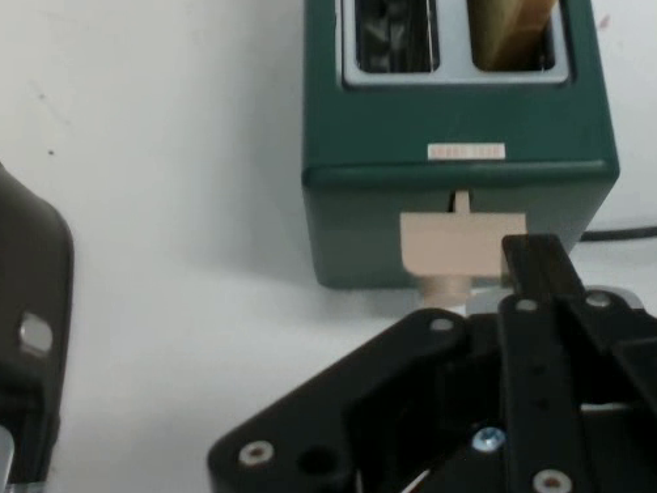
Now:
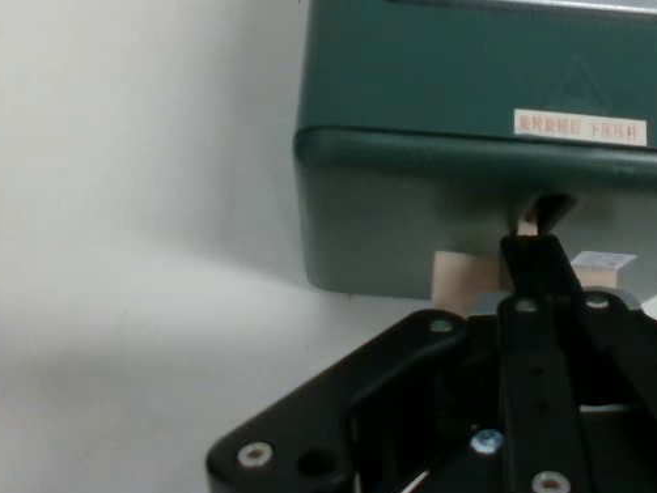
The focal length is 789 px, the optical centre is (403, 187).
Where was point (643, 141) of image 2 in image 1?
[503, 156]
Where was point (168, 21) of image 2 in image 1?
[198, 113]
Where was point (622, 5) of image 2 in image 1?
[486, 78]
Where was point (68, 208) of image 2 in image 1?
[141, 253]
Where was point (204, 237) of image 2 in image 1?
[240, 264]
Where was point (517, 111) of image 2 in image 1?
[429, 145]
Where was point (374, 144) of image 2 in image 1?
[349, 173]
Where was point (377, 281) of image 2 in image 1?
[366, 278]
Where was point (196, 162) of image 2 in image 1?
[229, 212]
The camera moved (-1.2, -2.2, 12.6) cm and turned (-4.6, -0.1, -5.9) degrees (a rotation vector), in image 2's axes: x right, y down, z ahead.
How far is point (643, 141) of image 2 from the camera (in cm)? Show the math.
Same point in image 1: (503, 156)
Lens distortion: small
Without the rotation = (503, 156) rotated by (4.6, 0.1, 5.9) degrees = (511, 103)
Shift in x = 511 − 643 = -132 px
Pixels from centre = 511 − 403 = 108 px
Depth = (focal length × move right − pixels from centre × move ahead) ÷ shift = (789 × (-1.2) − 108 × 12.6) ÷ (-132) = (-946.8 − 1360.8) ÷ (-132) = -2307.6 ÷ (-132) = 17.5 cm
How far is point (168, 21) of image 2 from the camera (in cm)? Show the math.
Same point in image 1: (198, 113)
Lens distortion: small
Without the rotation = (198, 113) rotated by (4.6, 0.1, 5.9) degrees = (209, 28)
Shift in x = 209 − 168 = 41 px
Pixels from centre = 209 − 403 = -194 px
Depth = (focal length × move right − pixels from centre × move ahead) ÷ shift = (789 × (-1.2) − (-194) × 12.6) ÷ 41 = (-946.8 − (-2444.4)) ÷ 41 = 1497.6 ÷ 41 = 36.5 cm
